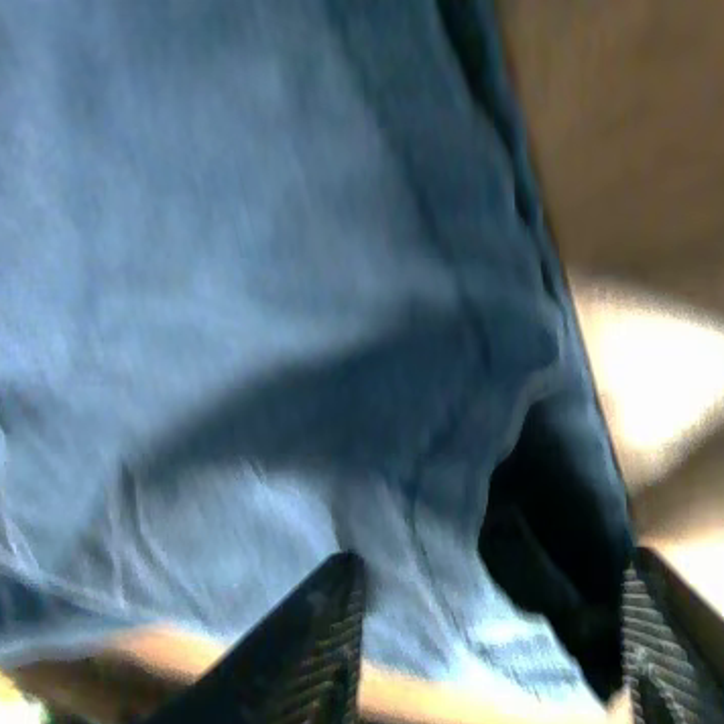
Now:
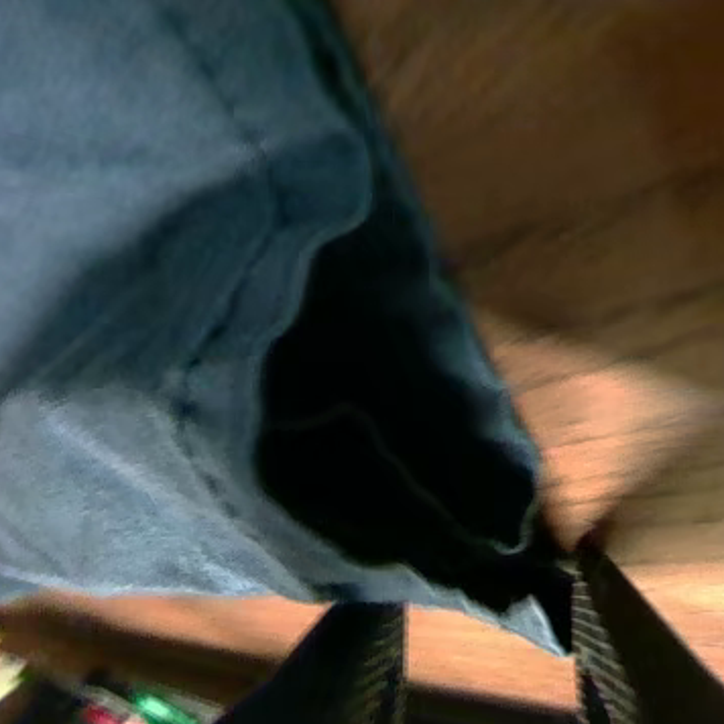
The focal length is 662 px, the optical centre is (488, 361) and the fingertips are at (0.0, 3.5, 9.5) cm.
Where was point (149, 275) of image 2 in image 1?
[342, 383]
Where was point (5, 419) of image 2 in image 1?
[189, 484]
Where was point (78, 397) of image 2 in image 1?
[286, 472]
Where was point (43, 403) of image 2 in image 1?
[246, 475]
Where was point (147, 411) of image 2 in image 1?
[376, 488]
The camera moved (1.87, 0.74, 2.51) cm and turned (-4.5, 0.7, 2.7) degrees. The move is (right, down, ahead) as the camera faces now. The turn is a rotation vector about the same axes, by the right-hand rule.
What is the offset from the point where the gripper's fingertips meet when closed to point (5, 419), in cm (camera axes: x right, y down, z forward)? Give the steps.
In image 1: (189, 484)
Lens distortion: small
With the camera's turn undone = (189, 484) rotated by (4.5, -0.7, -2.7) degrees = (188, 445)
Parallax in x = 188 - 5 = 183 px
Pixels from centre = 188 - 488 = -300 px
Depth = (focal length * move right - pixels from centre * move ahead) / parallax = (662 * 1.87 - (-300) * 2.51) / 183 = (1237.94 - (-753)) / 183 = 1990.94 / 183 = 10.9 cm
Right of the camera: about -8.1 cm
Down from the camera: about 1.0 cm
From the fingertips = (right, down, depth) - fingertips = (-8.1, 1.0, 10.9) - (0.0, 3.5, 9.5) = (-8.1, -2.5, 1.4) cm
Would closing now pinch that exact spot? no
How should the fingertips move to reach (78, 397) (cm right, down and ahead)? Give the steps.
In image 1: (286, 472)
Lens distortion: small
With the camera's turn undone = (286, 472) rotated by (4.5, -0.7, -2.7) degrees = (284, 429)
Parallax in x = 284 - 78 = 206 px
Pixels from centre = 284 - 488 = -204 px
Depth = (focal length * move right - pixels from centre * move ahead) / parallax = (662 * 1.87 - (-204) * 2.51) / 206 = (1237.94 - (-512.04)) / 206 = 1749.98 / 206 = 8.5 cm
Right of the camera = (x - centre x) * depth / focal length = (78 - 488) * 8.5 / 662 = -5.3 cm
Down from the camera = (y - centre y) * depth / focal length = (397 - 361) * 8.5 / 662 = 0.5 cm
From the fingertips = (right, down, depth) - fingertips = (-5.3, 0.5, 8.5) - (0.0, 3.5, 9.5) = (-5.3, -3.0, -1.0) cm
Would closing now pinch that exact spot? no
